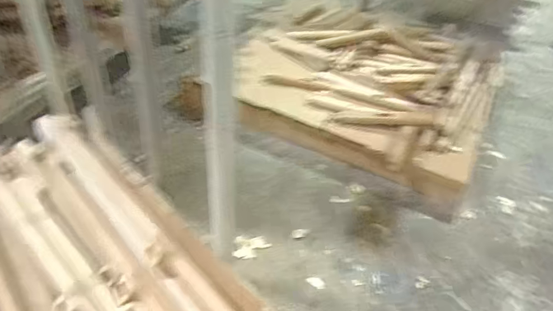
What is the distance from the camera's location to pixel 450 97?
1.276m

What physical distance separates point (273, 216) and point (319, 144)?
0.916ft

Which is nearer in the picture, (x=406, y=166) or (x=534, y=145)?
(x=406, y=166)

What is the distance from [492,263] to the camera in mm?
1013

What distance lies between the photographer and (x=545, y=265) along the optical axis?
1.024 metres

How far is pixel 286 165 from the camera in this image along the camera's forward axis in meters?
1.233

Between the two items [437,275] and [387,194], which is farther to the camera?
[387,194]

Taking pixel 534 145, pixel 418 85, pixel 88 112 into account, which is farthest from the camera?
pixel 534 145

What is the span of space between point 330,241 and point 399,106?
0.506 metres

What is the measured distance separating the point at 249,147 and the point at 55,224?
61.9 centimetres

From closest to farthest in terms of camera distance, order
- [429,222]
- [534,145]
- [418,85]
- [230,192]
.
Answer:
1. [230,192]
2. [429,222]
3. [418,85]
4. [534,145]

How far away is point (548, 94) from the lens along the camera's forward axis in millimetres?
1780

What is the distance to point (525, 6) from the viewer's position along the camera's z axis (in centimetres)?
237.6

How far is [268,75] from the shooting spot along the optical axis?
4.557 feet

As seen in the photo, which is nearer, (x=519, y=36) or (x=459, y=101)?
(x=459, y=101)

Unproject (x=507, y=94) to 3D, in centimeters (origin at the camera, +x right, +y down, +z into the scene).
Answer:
(95.6, -25.1, 163.7)

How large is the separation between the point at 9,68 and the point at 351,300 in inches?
37.46

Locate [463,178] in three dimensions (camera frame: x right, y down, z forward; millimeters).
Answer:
(536, 67, 1138)

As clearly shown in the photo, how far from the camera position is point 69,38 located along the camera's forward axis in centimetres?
80.2

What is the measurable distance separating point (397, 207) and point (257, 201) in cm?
40.2

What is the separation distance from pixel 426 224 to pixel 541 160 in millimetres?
628

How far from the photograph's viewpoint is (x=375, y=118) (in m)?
1.242

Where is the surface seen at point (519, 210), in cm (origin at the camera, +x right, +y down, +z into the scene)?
(71.3, 16.0, 116.2)
